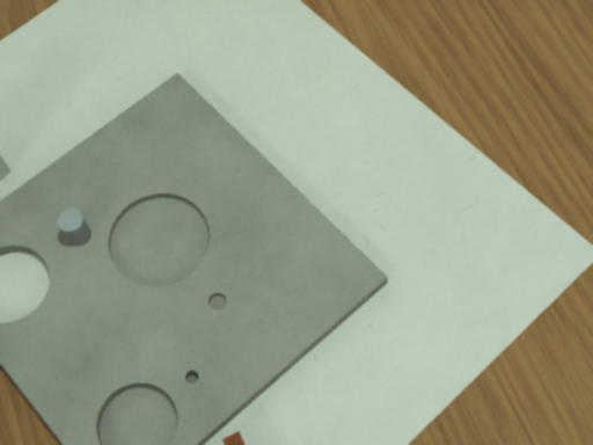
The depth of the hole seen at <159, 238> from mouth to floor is 5 mm.
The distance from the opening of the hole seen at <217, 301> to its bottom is 4 mm.
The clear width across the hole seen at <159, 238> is 53 mm.
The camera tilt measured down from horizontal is 64 degrees.
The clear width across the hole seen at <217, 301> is 9 mm.
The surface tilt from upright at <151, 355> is 90 degrees.
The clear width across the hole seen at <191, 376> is 6 mm.
